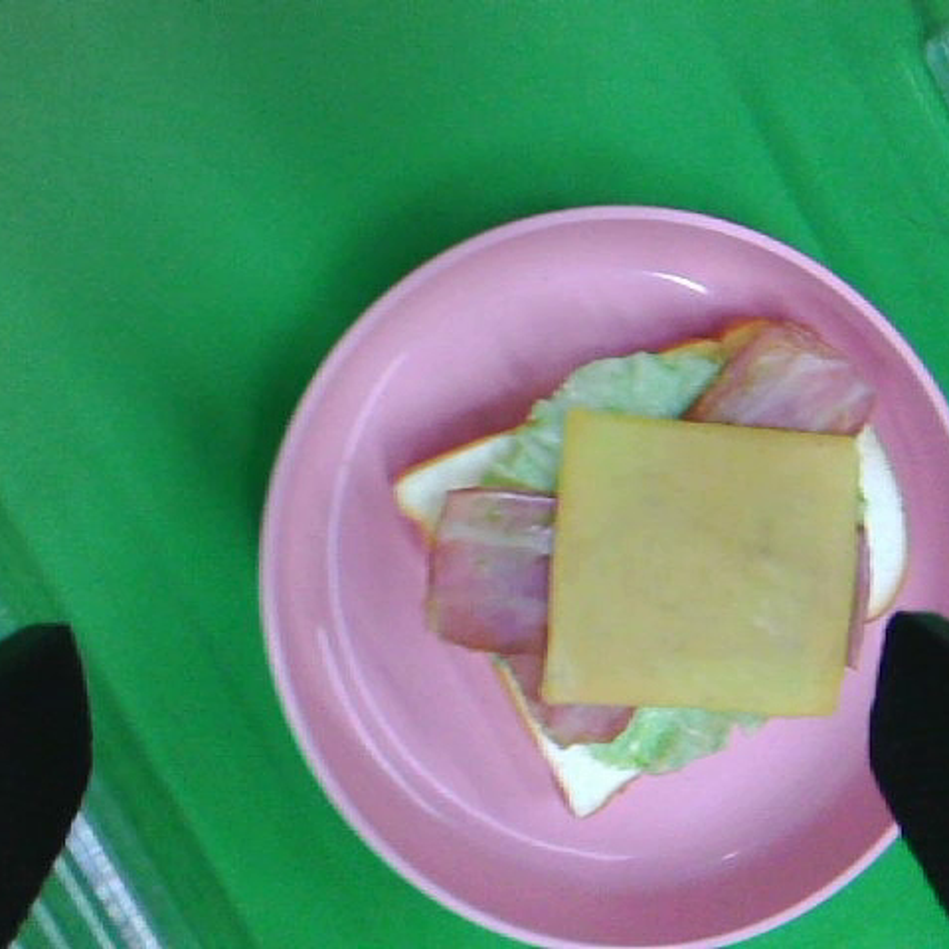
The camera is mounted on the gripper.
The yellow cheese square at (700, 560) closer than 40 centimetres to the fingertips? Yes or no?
Yes.

